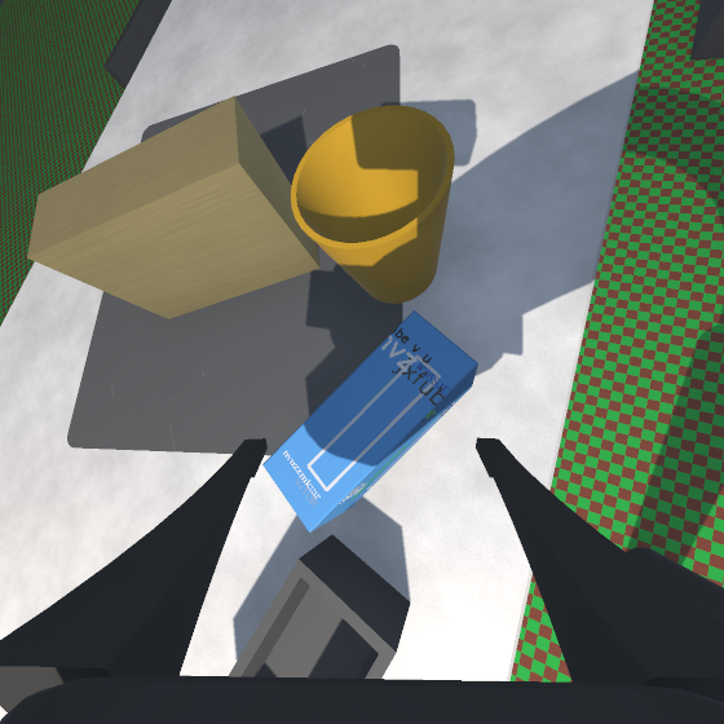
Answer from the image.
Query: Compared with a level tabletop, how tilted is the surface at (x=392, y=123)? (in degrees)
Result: 81
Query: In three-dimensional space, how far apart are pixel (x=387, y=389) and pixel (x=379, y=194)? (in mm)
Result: 125
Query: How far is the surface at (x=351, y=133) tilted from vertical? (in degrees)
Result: 8
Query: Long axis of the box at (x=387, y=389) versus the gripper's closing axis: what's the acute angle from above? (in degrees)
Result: 43
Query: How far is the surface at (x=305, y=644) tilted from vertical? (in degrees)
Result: 90
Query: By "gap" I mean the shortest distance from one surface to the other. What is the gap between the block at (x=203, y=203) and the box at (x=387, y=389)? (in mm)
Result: 100
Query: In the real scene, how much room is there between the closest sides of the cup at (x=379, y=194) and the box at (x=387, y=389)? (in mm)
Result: 25
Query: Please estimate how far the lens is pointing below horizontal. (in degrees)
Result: 68
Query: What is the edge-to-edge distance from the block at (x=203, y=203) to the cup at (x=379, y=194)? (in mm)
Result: 21
